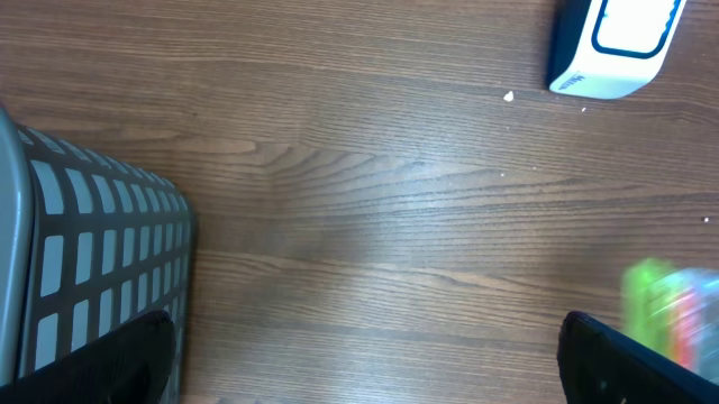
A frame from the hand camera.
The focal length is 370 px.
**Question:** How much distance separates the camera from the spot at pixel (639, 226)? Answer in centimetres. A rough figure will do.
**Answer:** It's about 42 cm away.

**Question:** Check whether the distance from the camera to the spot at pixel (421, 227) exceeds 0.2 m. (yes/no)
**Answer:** yes

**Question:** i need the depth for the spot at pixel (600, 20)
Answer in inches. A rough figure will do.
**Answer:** It's about 14 in away.

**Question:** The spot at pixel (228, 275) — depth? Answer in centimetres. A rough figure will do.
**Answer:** It's roughly 40 cm from the lens.

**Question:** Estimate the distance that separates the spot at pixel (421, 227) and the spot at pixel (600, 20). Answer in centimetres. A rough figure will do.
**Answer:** About 27 cm.

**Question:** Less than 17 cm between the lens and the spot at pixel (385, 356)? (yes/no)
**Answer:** no

